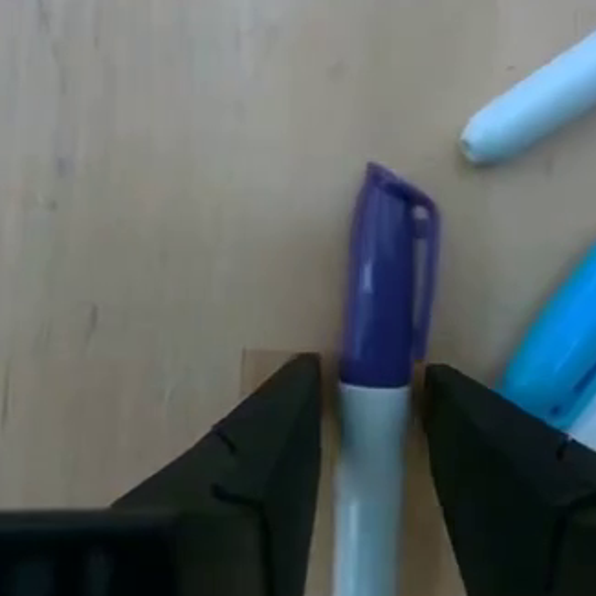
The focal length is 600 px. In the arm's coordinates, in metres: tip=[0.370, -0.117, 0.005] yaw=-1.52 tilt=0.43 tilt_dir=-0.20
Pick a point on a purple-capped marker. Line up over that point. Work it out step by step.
Purple-capped marker: at (378, 316)
Spot straight below the gripper: (371, 387)
Gap right in the picture ≈ -0.001 m
Gap up in the picture ≈ 0.013 m
Picture right, in the arm's axes = (cos(yaw), sin(yaw)) = (cos(-1.52), sin(-1.52)) = (0.051, -0.999)
Picture up, in the arm's axes = (-sin(yaw), cos(yaw)) = (0.999, 0.051)
Move = gap right * picture right + gap up * picture up = -0.001 * (0.051, -0.999) + 0.013 * (0.999, 0.051) = (0.013, 0.002) m
Target = tip + move = (0.370, -0.117) + (0.013, 0.002) = (0.383, -0.115) m
Distance to move = sqrt(0.013^2 + 0.002^2) = 0.013 m
Lined up before moving (within 0.02 m)? 0.013 < 0.02, so yes
